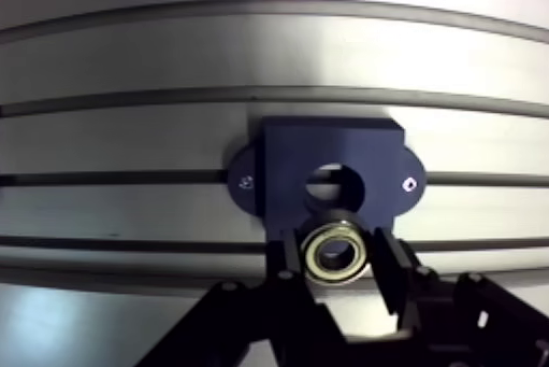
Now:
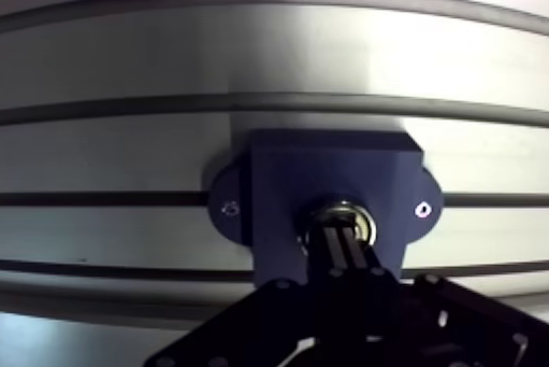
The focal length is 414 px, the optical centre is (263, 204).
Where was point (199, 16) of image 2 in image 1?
[223, 23]
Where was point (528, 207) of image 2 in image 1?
[506, 186]
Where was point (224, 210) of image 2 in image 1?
[241, 185]
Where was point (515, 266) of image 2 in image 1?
[499, 243]
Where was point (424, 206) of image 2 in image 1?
[411, 181]
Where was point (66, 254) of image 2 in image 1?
[98, 230]
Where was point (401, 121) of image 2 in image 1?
[388, 109]
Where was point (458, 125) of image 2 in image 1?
[438, 113]
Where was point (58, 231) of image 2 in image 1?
[93, 208]
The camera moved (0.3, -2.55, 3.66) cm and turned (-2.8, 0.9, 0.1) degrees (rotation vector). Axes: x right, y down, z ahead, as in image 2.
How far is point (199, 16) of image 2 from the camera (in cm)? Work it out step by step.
Same point in image 1: (223, 23)
Lens distortion: too large to triangulate
Estimated depth: about 16.4 cm
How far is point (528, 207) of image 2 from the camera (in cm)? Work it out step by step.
Same point in image 1: (506, 186)
Lens distortion: too large to triangulate
Estimated depth: about 20.9 cm
